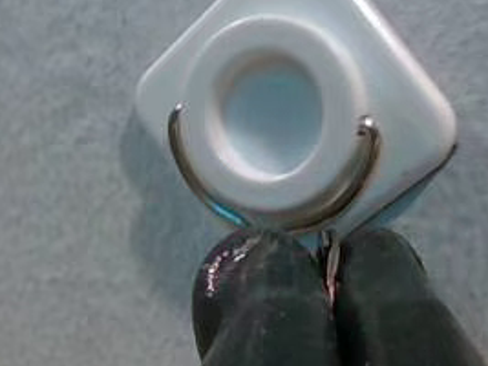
breadth of the white diamond-shaped wall hook @ <293, 108> ... 40 mm
lens-to-metal hook @ <297, 222> distance ... 115 mm
